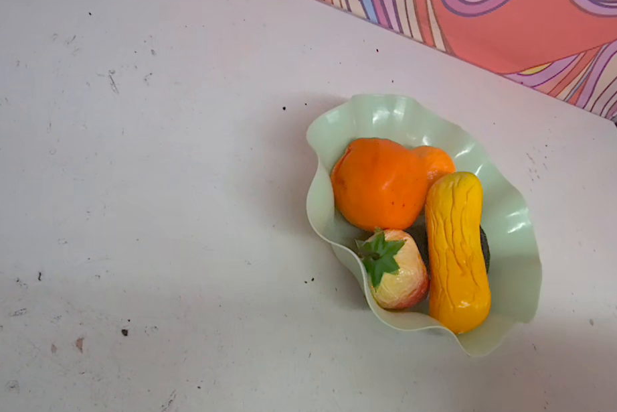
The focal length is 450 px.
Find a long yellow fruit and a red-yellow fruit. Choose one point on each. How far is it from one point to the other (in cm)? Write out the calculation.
Long yellow fruit: pixel (456, 252), depth ≈ 33.8 cm
Red-yellow fruit: pixel (397, 270), depth ≈ 33.0 cm
Difference across the image ≈ 4.7 cm
Depth difference = 33.8 − 33.0 = 0.8 cm
Total distance = √(difference across the image² + depth difference²) = √(4.7² + 0.8²) = 4.8 cm
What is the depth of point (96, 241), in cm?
28.7
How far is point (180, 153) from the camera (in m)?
0.347
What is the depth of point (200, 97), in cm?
38.5
